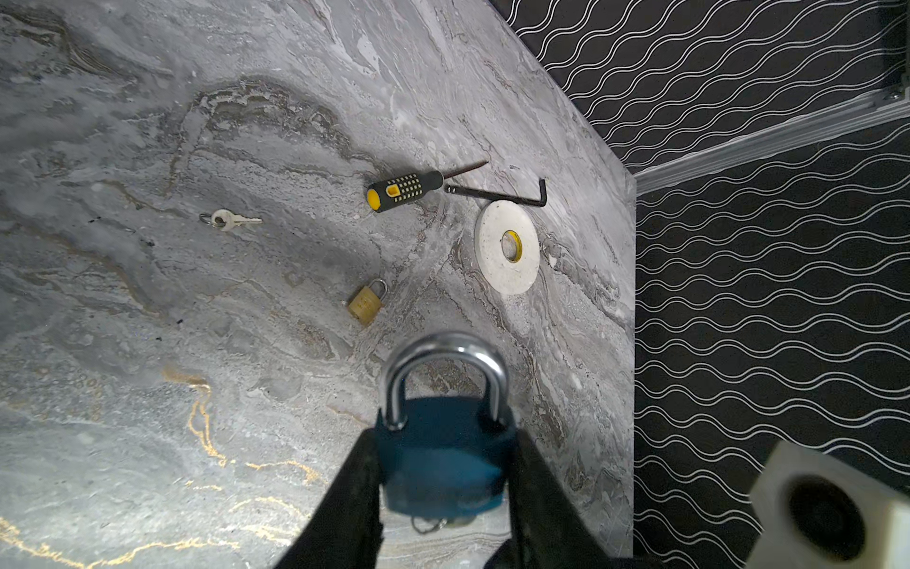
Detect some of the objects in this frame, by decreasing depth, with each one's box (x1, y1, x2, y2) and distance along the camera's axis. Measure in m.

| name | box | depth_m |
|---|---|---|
| white tape roll | [475, 201, 540, 295] | 0.427 |
| black yellow screwdriver | [367, 161, 489, 212] | 0.291 |
| small brass padlock | [348, 278, 388, 326] | 0.284 |
| silver key | [211, 209, 263, 231] | 0.236 |

